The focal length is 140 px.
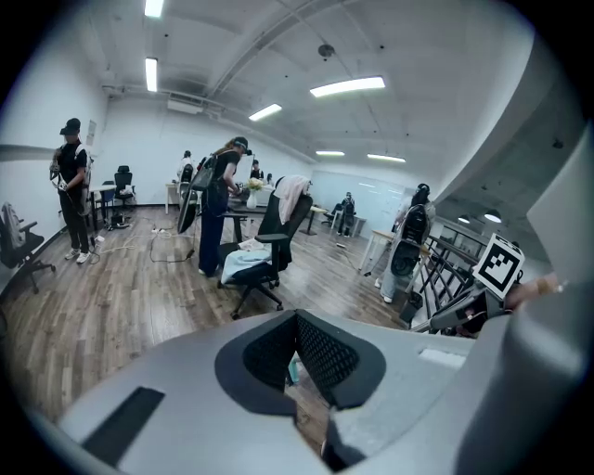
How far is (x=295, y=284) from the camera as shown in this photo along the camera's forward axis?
1642 mm

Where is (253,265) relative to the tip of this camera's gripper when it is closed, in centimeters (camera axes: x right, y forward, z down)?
(-29.7, 84.1, 13.3)

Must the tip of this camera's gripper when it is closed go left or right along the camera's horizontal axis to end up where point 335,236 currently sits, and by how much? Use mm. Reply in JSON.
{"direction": "right", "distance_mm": 1277}

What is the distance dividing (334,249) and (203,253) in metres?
2.654

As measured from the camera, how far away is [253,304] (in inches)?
46.98

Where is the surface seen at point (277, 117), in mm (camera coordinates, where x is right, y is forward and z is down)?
(-633, 3970, -4272)

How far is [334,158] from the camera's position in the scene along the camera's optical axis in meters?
5.638

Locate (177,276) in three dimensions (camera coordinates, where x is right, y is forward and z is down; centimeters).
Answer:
(-124.5, 120.8, 39.0)

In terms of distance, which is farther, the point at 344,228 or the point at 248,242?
the point at 344,228

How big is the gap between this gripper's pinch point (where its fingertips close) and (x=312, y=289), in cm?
160.0

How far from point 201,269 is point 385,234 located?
2.645 metres

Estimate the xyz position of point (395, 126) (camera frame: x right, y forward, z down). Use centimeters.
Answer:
(287.3, 284.1, -322.8)

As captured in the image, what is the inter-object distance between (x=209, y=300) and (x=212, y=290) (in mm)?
124

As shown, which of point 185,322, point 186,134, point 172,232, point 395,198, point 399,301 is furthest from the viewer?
point 395,198

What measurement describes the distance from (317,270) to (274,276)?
1.170 metres

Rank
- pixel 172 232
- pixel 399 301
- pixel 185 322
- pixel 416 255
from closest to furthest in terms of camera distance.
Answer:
pixel 185 322
pixel 416 255
pixel 399 301
pixel 172 232

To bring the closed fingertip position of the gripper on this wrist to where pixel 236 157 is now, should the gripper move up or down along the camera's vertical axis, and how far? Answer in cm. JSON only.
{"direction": "up", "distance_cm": 86.6}

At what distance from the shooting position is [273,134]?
4.216 meters

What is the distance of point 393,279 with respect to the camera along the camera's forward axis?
162.7cm

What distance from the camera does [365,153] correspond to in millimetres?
4809

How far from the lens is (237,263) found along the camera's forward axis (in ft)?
3.029

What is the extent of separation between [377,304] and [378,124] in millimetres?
4761

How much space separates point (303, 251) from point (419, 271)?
79.44 inches

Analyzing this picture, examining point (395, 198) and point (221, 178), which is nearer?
point (221, 178)

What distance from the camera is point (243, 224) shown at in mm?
3307

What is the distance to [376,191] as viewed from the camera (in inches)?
188.35

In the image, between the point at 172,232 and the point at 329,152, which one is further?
the point at 329,152
